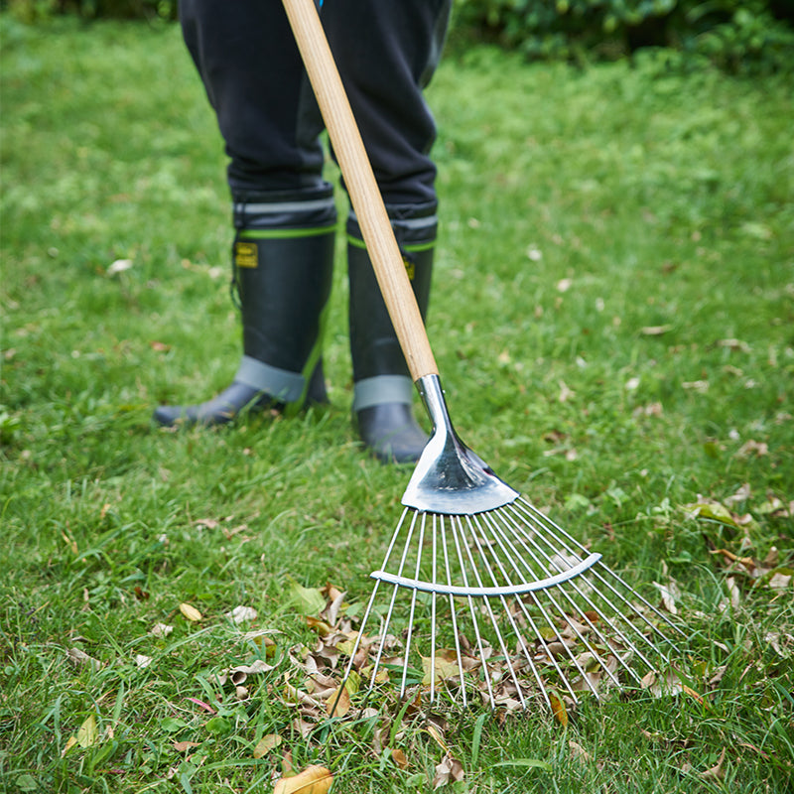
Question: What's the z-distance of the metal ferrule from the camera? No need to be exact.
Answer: Approximately 1.3 m

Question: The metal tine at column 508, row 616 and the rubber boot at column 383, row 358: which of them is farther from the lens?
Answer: The rubber boot

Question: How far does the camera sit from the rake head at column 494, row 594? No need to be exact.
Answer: Approximately 1.3 m

